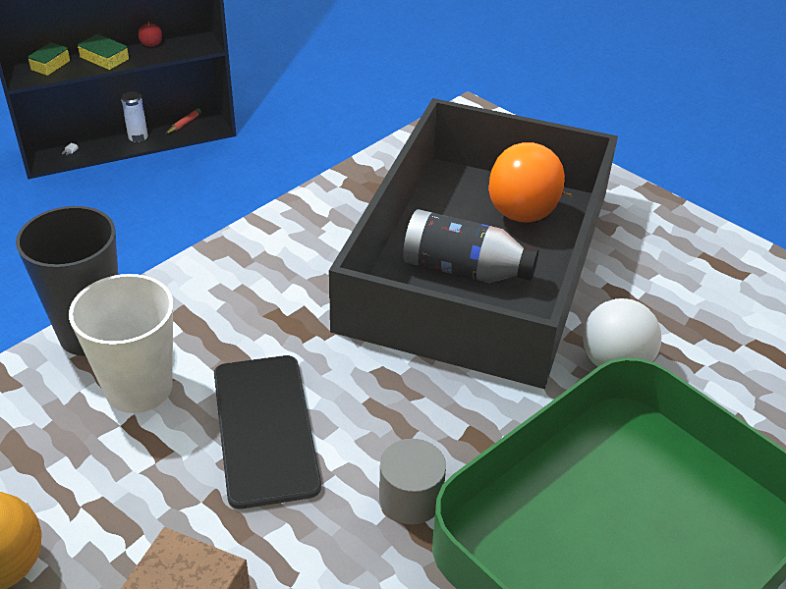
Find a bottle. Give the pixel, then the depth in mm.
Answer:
(466, 248), 923 mm

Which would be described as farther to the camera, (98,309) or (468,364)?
(468,364)

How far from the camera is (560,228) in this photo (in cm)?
102.0

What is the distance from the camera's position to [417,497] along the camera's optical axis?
2.394ft

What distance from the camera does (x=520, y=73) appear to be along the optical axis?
3.093m

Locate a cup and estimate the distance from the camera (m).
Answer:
(66, 245), 0.863 m

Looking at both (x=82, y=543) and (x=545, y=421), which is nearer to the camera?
(x=82, y=543)

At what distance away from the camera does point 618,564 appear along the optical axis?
2.392 ft

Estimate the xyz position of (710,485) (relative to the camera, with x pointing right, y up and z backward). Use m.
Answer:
(0.251, -0.151, -0.784)

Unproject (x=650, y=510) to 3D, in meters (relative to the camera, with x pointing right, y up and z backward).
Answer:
(0.199, -0.167, -0.765)

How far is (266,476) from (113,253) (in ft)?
0.743

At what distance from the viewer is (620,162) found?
2.750 metres

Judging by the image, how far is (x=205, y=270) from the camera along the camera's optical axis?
0.961 metres

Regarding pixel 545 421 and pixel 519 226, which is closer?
pixel 545 421

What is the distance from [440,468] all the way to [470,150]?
0.449 metres

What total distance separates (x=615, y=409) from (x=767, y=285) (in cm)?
24.3

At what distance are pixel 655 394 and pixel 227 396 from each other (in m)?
0.359

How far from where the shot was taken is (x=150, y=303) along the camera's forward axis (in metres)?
0.823

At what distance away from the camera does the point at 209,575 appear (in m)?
0.628
